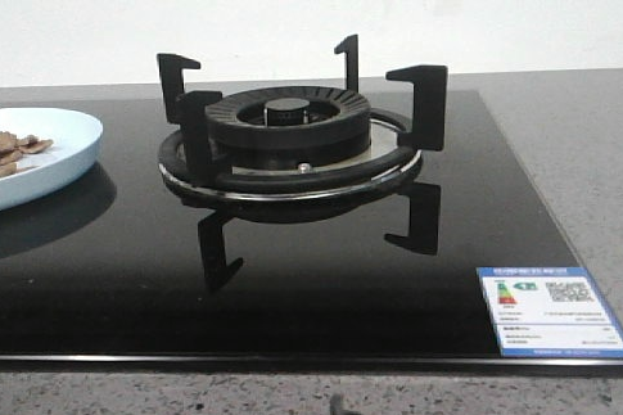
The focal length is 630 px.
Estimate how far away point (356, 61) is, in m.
0.496
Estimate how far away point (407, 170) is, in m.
0.390
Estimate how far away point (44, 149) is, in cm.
45.1
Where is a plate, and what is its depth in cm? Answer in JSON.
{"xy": [76, 131], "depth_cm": 45.6}
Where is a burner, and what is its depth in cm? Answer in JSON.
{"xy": [287, 144], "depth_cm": 37.8}
